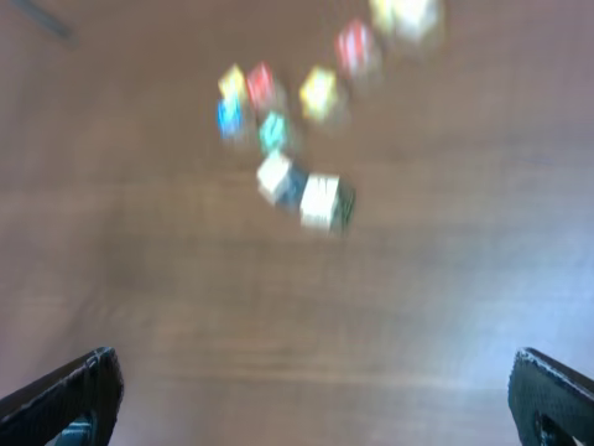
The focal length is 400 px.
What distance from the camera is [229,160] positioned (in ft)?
1.47

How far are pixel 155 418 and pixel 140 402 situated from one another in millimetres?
29

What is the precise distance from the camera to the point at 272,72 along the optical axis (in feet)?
1.50

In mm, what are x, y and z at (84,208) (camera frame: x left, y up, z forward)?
(308, 21, 594)

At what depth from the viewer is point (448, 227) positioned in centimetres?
28.8

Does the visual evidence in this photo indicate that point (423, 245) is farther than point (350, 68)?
No

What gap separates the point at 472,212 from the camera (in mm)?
282

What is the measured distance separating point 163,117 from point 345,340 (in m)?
0.41

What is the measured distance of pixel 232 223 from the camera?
16.27 inches

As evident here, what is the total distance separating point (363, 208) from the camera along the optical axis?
333mm

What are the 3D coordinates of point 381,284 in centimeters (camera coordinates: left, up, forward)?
(-6.5, -4.6, 30.3)

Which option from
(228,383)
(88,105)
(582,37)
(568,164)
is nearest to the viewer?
(568,164)

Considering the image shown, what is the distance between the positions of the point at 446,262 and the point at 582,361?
0.319ft

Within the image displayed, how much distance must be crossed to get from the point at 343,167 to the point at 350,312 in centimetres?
12.8

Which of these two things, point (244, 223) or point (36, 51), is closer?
point (244, 223)

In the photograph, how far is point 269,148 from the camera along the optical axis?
42.0 cm

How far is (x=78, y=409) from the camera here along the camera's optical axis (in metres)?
0.08
